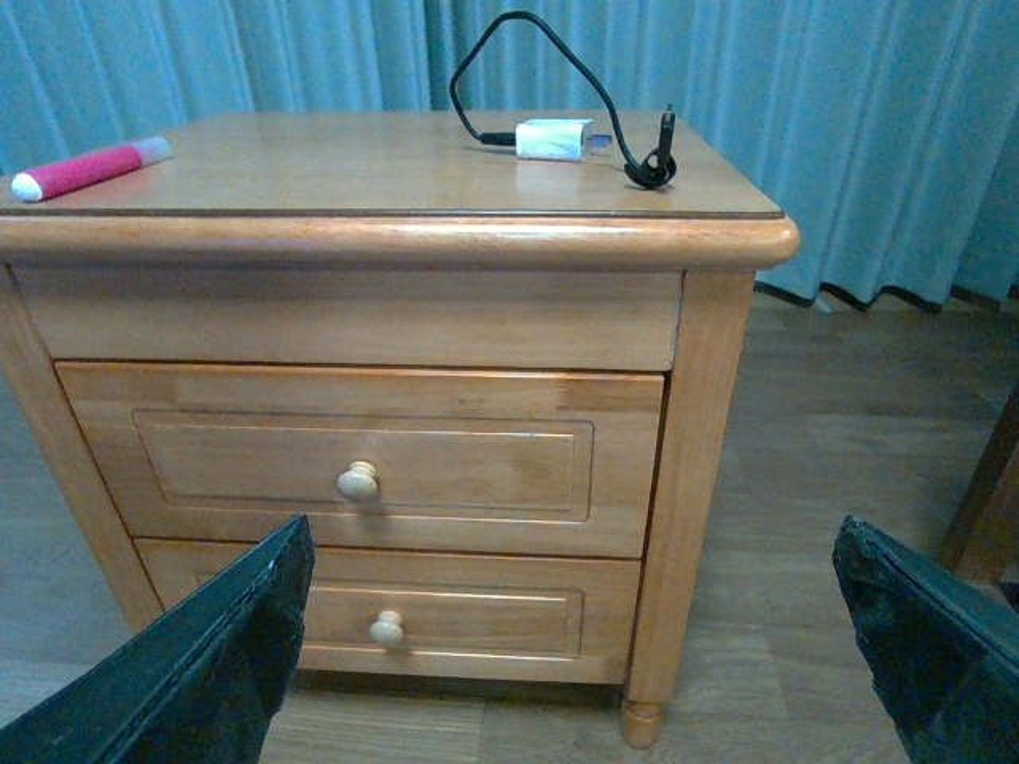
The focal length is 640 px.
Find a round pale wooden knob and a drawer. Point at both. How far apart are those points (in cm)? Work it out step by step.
Round pale wooden knob: pixel (359, 484), depth ~ 40.0 cm
Drawer: pixel (489, 462), depth ~ 39.9 cm
Gap in the image plane ~ 8.4 cm
Depth gap = 40.0 - 39.9 = 0.1 cm
Total distance = sqrt(gap in the image plane**2 + depth gap**2) = sqrt(8.4**2 + 0.1**2) = 8.4 cm
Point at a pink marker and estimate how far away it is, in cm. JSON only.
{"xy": [43, 182], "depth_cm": 34.1}
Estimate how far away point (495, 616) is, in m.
0.477
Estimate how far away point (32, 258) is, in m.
0.335
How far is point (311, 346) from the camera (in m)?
0.365
